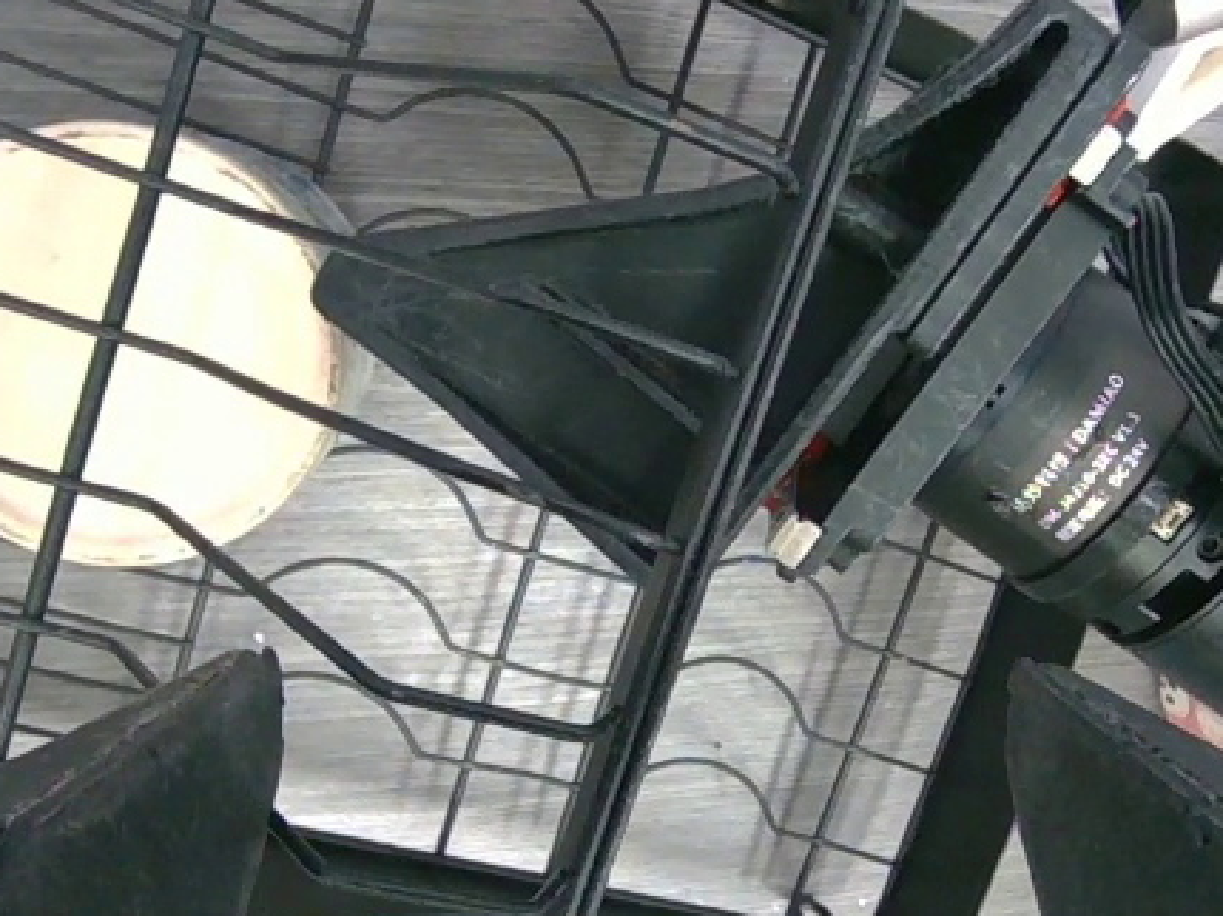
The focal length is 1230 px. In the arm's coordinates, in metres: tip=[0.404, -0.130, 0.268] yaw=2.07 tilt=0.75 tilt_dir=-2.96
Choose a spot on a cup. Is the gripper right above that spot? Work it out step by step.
Cup: at (12, 229)
Spot straight below the gripper: (634, 667)
Offset right in the picture ≈ -0.081 m
Offset up in the picture ≈ 0.057 m
Picture right, in the arm's axes = (cos(yaw), sin(yaw)) = (cos(2.07), sin(2.07)) = (-0.479, 0.878)
Picture up, in the arm's axes = (-sin(yaw), cos(yaw)) = (-0.878, -0.479)
Move = offset right × picture right + offset up × picture up = -0.081 × (-0.479, 0.878) + 0.057 × (-0.878, -0.479) = (-0.011, -0.098) m
New position = tip + move = (0.404, -0.130) + (-0.011, -0.098) = (0.393, -0.228) m
Length of the move = √((-0.011)² + (-0.098)²) = 0.099 m
Lined up (within 0.02 m)? 0.099 ≥ 0.02, so no
